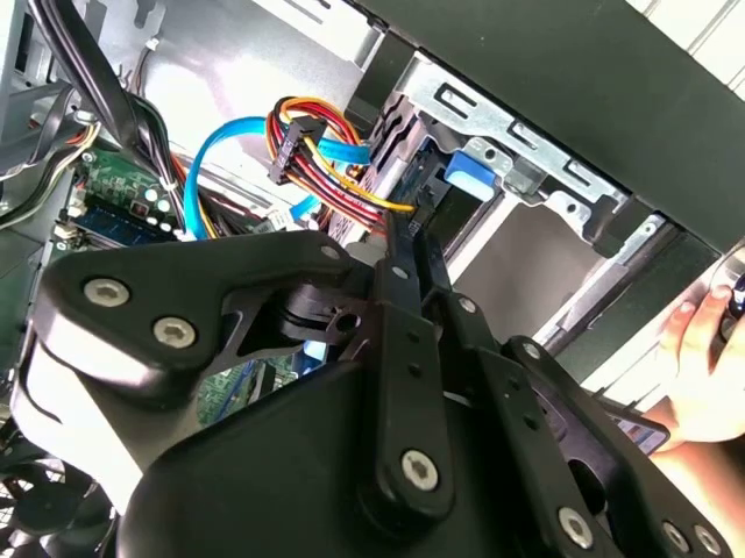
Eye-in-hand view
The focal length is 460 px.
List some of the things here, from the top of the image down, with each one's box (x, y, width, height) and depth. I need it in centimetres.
1. black cable bundle: [28, 0, 148, 185], 19.7 cm
2. black cable bundle: [27, 85, 47, 81], 21.3 cm
3. multicolored power cable: [265, 98, 149, 133], 15.2 cm
4. black power connector: [269, 116, 57, 69], 14.6 cm
5. green circuit board: [83, 149, 90, 71], 29.6 cm
6. black cable bundle: [0, 149, 74, 80], 29.5 cm
7. green circuit board: [197, 365, 53, 62], 39.5 cm
8. black cooling fan: [0, 420, 113, 138], 31.5 cm

